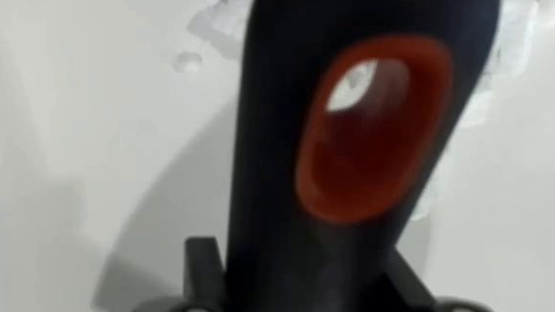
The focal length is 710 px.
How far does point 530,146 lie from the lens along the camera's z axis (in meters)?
0.348

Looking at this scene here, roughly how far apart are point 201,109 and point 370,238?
188 mm

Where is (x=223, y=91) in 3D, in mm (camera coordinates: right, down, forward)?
(-24, -27, 307)

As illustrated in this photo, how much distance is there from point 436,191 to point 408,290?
0.207m

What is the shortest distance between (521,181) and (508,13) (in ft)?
0.263

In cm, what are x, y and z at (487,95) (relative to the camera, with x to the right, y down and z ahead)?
(8.9, -2.6, 33.2)

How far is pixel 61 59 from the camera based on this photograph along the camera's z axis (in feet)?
0.933

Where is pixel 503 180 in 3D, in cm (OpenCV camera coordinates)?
(10.2, 1.2, 35.2)

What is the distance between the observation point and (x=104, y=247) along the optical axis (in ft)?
1.062

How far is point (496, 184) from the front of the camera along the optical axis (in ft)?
1.155

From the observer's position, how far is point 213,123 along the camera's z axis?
31.2 cm

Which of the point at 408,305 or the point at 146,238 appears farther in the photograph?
the point at 146,238

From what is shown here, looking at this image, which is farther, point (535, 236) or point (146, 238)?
point (535, 236)

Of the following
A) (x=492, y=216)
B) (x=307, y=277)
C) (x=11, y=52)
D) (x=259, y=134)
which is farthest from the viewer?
(x=492, y=216)

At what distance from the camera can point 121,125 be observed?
11.92 inches

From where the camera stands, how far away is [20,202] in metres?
0.306

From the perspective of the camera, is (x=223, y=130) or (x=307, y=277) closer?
(x=307, y=277)

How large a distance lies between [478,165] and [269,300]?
0.741ft

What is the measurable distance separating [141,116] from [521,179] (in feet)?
0.586

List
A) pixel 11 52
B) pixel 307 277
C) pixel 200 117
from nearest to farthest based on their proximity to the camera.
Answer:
pixel 307 277 → pixel 11 52 → pixel 200 117

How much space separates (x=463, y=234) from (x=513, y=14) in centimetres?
10.4

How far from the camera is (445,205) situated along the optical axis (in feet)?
1.149

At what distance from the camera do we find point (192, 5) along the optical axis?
0.947 feet
